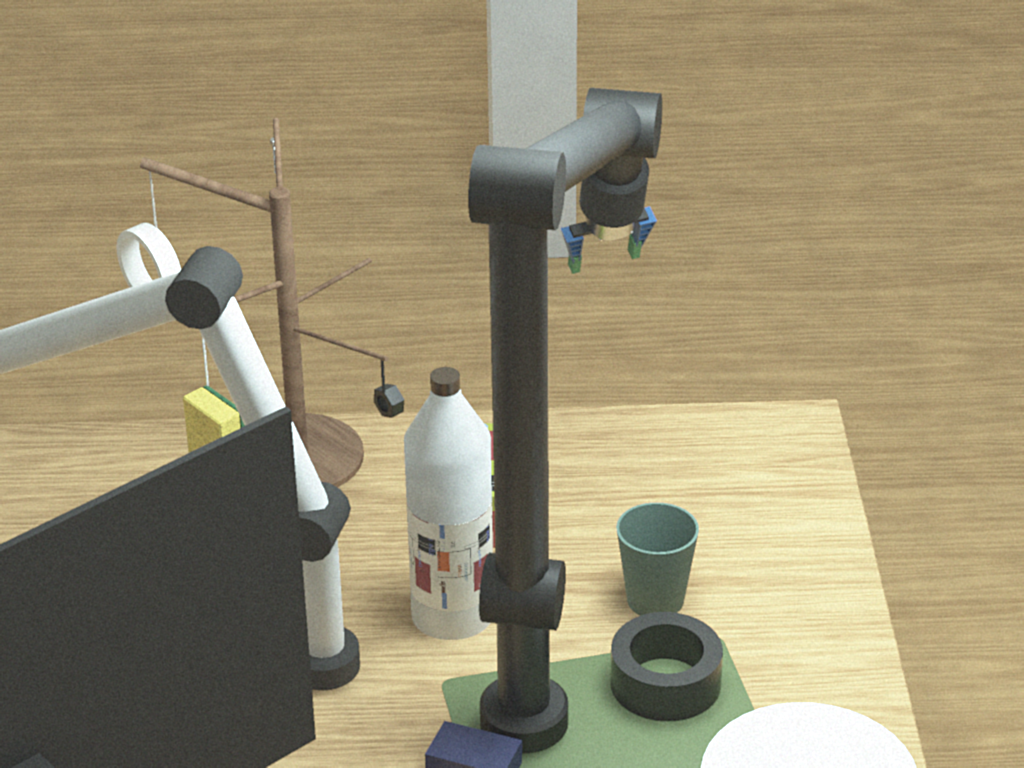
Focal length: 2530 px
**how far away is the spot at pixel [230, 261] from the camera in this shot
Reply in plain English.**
I'd say 2.39 m.

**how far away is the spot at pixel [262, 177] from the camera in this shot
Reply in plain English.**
Estimated at 4.77 m.

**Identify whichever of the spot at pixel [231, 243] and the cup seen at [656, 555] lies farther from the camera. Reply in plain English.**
It's the spot at pixel [231, 243].

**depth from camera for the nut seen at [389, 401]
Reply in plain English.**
The camera is 2.72 m from the nut seen at [389, 401].

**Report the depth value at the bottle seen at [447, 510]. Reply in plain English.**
Looks like 2.57 m.

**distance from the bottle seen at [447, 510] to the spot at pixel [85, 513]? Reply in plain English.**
The distance is about 0.59 m.

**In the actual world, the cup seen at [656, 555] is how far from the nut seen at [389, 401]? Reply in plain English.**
That's roughly 0.34 m.

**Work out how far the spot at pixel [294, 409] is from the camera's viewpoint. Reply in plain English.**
2.88 m from the camera.

